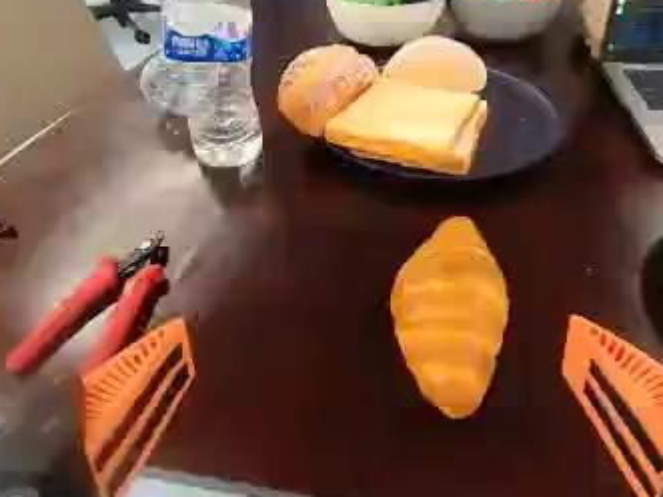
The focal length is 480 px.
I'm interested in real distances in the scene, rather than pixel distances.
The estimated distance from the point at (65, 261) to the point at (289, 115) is 20.7 centimetres.
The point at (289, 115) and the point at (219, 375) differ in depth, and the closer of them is the point at (219, 375).
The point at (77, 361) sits 29.2 centimetres from the camera.
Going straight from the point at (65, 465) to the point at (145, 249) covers 24.1 centimetres.
